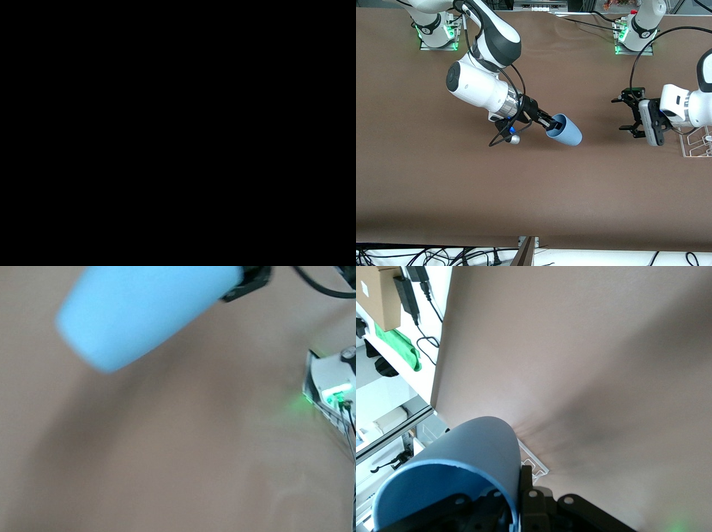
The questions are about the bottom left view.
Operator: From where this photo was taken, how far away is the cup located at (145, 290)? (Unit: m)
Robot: 0.254 metres.
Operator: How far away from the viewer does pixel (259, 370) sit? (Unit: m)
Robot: 0.866 metres.
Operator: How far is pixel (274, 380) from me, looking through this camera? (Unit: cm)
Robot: 89.2 centimetres.
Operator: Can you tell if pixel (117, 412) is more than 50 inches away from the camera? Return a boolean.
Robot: False
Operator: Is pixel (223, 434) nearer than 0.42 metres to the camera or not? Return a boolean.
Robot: False
